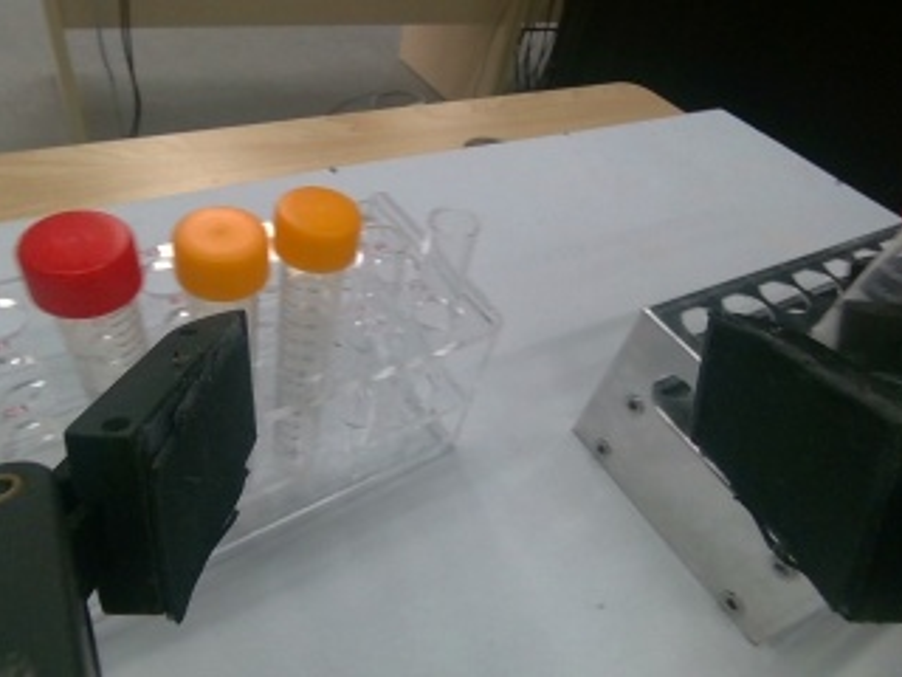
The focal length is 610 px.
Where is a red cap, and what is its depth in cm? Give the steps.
Position in the image: (77, 249)
Edge pixels: (63, 211), (97, 313)
Size in the image = √((97 − 63)² + (313 − 211)²) = 108 px
True size ≈ 2.1 cm
Distance = focal length × true size / size in the image = 610 × 2.1 / 108 = 11.9 cm
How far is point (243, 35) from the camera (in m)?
2.24
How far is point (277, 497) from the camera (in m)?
0.21
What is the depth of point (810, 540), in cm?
7.5
